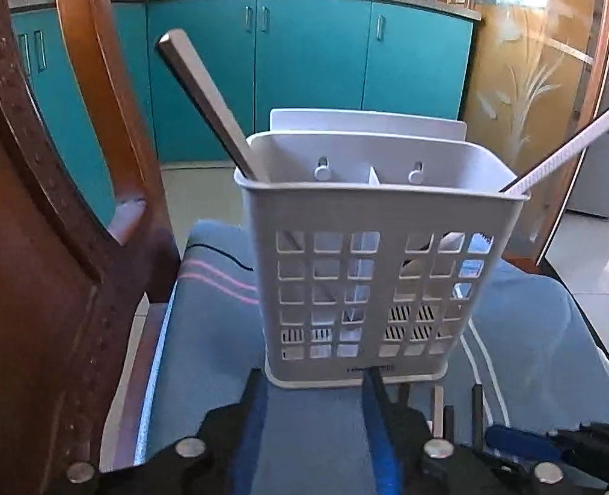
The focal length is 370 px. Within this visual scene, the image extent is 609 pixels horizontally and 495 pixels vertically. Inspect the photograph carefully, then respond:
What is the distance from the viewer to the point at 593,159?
4.250 ft

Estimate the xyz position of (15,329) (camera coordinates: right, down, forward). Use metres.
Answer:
(-0.111, 0.028, 0.107)

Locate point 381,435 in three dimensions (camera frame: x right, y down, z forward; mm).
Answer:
(20, 49, 86)

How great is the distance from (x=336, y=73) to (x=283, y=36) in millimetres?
250

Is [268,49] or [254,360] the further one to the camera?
[268,49]

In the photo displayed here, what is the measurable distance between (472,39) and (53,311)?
1631 mm

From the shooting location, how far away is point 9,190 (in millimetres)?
114

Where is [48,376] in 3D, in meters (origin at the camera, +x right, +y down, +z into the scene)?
(-0.106, 0.049, 0.118)

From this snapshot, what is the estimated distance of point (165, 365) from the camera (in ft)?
0.732

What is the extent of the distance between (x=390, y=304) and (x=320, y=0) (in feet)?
4.344

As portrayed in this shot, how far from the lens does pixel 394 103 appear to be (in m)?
1.379

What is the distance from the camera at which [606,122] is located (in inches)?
4.35

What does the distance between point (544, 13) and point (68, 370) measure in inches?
51.65

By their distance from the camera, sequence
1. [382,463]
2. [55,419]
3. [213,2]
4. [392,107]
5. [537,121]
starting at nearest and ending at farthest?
1. [382,463]
2. [55,419]
3. [537,121]
4. [213,2]
5. [392,107]

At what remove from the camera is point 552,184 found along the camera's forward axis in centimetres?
86.1

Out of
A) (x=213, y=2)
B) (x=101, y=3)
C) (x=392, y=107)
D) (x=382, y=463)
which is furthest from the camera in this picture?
(x=392, y=107)

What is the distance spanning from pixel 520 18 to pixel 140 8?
130.4cm

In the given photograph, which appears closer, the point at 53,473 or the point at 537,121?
the point at 53,473

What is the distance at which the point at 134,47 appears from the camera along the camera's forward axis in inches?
41.93

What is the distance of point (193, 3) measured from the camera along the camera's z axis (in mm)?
1097

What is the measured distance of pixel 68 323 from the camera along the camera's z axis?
0.143 metres

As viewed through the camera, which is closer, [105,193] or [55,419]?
[55,419]

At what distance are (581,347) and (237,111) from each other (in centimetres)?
138.0
